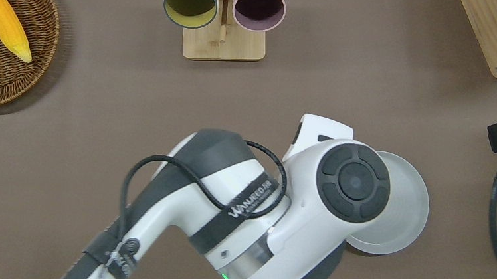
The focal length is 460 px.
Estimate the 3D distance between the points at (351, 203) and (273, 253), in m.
0.080
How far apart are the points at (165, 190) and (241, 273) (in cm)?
9.9
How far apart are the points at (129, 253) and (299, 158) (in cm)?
17.7
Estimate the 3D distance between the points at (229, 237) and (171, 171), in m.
0.078
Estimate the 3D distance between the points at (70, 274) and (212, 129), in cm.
17.4
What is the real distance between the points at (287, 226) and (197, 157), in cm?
9.9
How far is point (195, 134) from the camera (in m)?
0.435
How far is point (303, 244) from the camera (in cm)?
39.2
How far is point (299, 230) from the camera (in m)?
0.391
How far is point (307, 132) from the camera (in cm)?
54.6
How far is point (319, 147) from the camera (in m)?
0.422
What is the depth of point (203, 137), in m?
0.429
